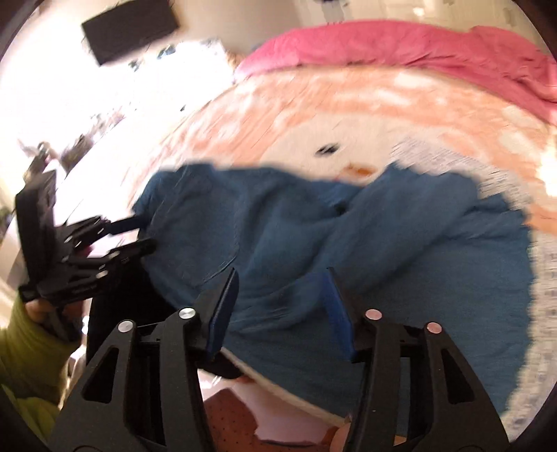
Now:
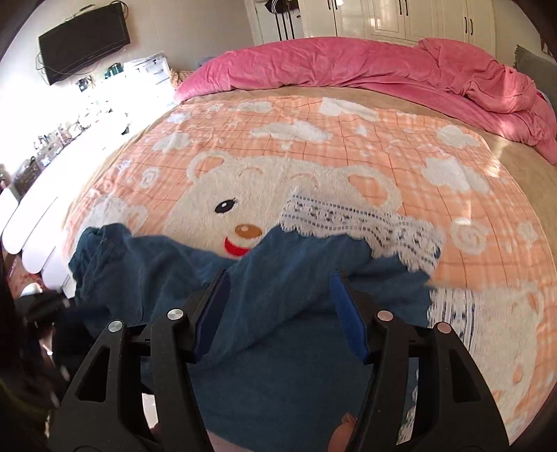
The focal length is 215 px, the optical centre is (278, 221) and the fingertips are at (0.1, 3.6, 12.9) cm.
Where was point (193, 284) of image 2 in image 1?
[313, 210]
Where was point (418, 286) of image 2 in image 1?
[517, 224]
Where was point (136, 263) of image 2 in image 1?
[234, 193]
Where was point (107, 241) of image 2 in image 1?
[191, 176]
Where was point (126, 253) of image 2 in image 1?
[214, 188]
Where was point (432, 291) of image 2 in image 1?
[528, 230]
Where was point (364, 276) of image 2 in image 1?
[478, 209]
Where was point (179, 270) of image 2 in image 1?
[293, 197]
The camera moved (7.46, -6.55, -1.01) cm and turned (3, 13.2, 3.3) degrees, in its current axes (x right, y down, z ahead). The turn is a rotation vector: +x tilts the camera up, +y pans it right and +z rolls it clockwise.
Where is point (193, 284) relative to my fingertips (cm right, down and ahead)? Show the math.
Match in image 1: (313, 210)
Lens distortion: too large to triangulate
Depth ≈ 20.9 cm
Right of the camera ≈ -9.0 cm
Down from the camera ≈ 6.7 cm
From the fingertips = (right, down, depth) - fingertips = (-9.0, 6.7, 20.9) - (0.1, 3.6, 12.9) = (-9.1, 3.1, 8.0) cm
Between the fingers? no
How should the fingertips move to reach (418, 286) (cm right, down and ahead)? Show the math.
Match in image 1: (517, 224)
Lens distortion: too large to triangulate
Depth ≈ 16.8 cm
Right of the camera ≈ 13.5 cm
Down from the camera ≈ 6.3 cm
From the fingertips = (right, down, depth) - fingertips = (13.5, 6.3, 16.8) - (0.1, 3.6, 12.9) = (13.4, 2.7, 3.9) cm
Between the fingers? no
